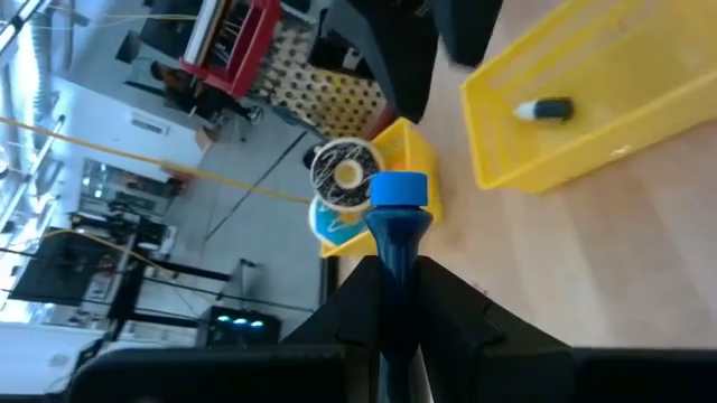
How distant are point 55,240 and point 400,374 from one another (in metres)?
2.995

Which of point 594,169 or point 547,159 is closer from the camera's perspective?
point 547,159

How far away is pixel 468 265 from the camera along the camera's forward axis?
31.8 cm

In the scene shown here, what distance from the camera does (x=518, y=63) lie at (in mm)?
288

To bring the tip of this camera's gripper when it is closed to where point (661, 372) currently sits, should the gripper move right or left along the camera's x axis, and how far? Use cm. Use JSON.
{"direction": "right", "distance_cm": 1.9}

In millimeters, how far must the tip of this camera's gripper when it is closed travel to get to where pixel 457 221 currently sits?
249

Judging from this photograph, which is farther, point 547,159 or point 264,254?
point 264,254

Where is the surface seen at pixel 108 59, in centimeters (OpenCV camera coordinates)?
(-315.3, -181.0, 446.4)

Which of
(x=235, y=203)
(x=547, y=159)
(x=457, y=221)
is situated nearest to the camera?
(x=547, y=159)

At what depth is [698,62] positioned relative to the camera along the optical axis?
22.1cm

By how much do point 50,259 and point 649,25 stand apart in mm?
2980

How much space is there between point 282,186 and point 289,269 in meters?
0.911

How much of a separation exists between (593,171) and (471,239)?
110 millimetres

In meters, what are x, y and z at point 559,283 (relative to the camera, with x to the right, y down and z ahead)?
(0.137, 0.054, 0.250)

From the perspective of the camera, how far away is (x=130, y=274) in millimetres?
2553

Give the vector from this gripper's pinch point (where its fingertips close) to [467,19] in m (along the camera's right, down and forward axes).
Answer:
(0.025, -0.081, 0.010)

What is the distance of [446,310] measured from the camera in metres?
0.075

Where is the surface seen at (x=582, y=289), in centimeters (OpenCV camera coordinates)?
(14.5, 5.5, 23.7)

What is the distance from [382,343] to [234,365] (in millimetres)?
59

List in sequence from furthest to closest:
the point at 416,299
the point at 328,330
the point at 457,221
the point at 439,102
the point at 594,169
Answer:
1. the point at 439,102
2. the point at 457,221
3. the point at 594,169
4. the point at 416,299
5. the point at 328,330

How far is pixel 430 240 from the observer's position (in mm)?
366

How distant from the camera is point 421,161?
0.366m

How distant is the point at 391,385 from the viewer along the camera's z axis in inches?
3.47

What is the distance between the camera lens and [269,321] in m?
2.437

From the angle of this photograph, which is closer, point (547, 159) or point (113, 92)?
point (547, 159)

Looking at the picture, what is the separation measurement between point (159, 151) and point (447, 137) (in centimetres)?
563.2

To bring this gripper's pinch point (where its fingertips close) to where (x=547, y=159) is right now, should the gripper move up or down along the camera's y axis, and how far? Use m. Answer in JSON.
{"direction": "up", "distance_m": 0.048}
